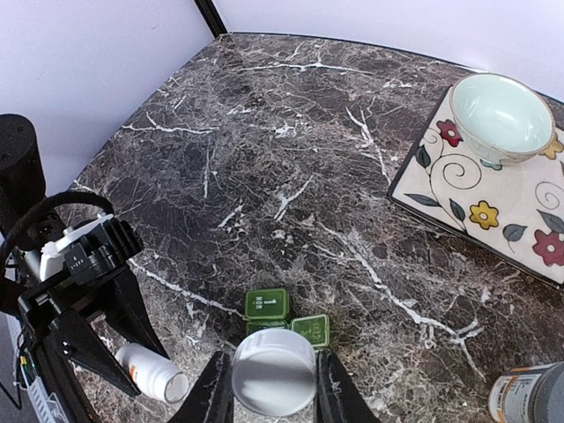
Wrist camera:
Estimate the depth separation of the point at (436, 294) relative to the point at (454, 372). (Unit: millimetres) Number only. Answer: 40
Quick one: depth of the point at (282, 152)? (Unit: millimetres) Number only. Answer: 392
Under 430 millimetres from the camera, the point at (174, 82)? Answer: no
